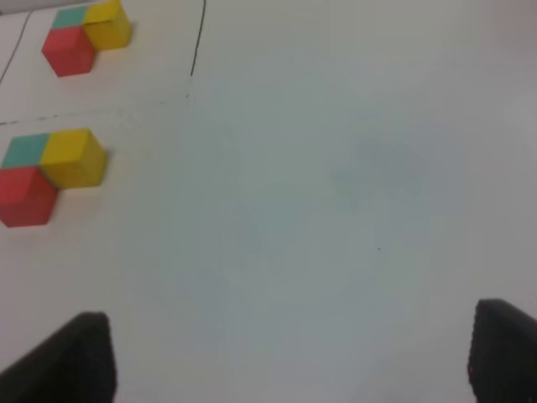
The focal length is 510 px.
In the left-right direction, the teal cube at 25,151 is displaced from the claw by 20.0 centimeters to the left.
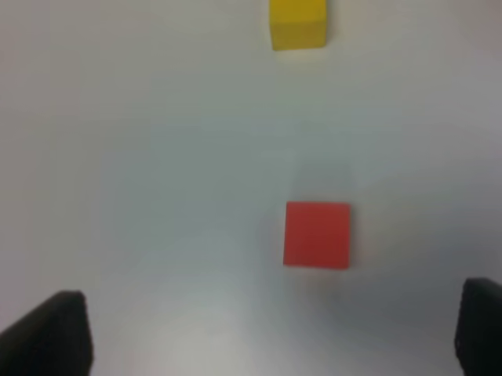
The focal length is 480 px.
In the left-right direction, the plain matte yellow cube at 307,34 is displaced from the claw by 4.2 centimeters to the right.
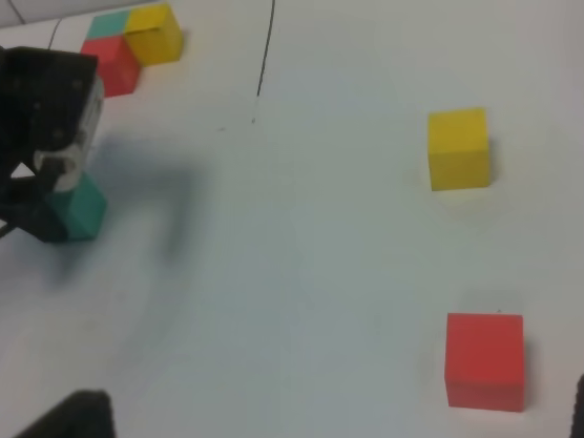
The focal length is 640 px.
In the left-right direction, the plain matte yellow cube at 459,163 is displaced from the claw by 9.7 centimeters to the right.
